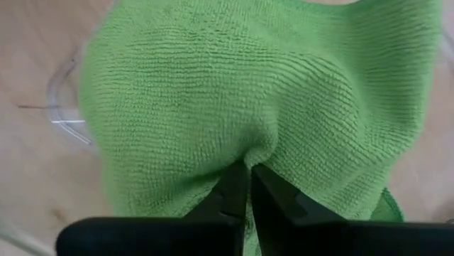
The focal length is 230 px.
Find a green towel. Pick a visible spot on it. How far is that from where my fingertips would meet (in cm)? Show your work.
Where the fingertips would meet: pixel (250, 168), depth: about 10.9 cm
Green towel: pixel (234, 79), depth: about 8.9 cm
Ahead = object depth - fingertip depth = 8.9 - 10.9 = -2.0 cm
Right of the fingertips: about -0.8 cm
Down from the fingertips: about -3.8 cm
Straight-line distance = sqrt(ahead^2 + right^2 + down^2) = sqrt((-2.0)^2 + (-0.8)^2 + (-3.8)^2) = 4.4 cm
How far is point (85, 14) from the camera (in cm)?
14.8
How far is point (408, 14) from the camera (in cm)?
9.4
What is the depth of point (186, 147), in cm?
9.0
